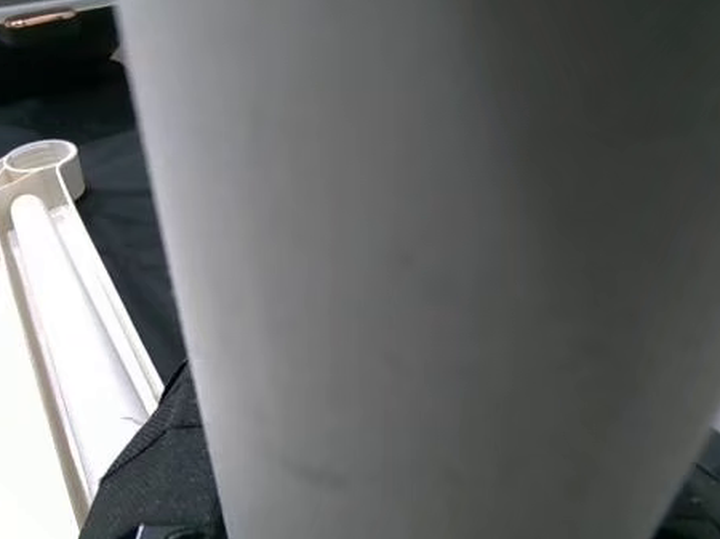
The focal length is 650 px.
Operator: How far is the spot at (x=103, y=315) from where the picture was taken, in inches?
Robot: Its depth is about 13 in.
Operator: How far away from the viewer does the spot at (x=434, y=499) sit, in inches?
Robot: It's 2 in away.
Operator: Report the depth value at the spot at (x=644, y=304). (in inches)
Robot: The spot at (x=644, y=304) sits about 2 in away.
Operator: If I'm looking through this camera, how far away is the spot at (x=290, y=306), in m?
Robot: It's about 0.05 m away.
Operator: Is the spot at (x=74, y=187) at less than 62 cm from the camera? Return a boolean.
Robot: True
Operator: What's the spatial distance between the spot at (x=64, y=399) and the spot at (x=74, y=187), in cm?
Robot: I get 22 cm.
